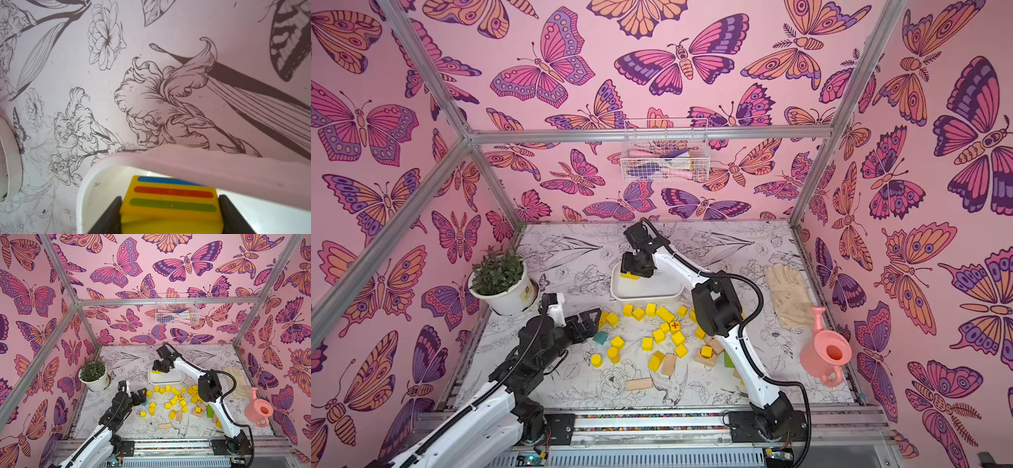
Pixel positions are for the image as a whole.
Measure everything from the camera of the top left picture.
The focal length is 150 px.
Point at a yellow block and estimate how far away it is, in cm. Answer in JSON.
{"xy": [168, 233], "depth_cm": 8.0}
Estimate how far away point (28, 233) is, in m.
0.296
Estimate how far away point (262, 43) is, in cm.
10.1
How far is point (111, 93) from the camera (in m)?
0.165
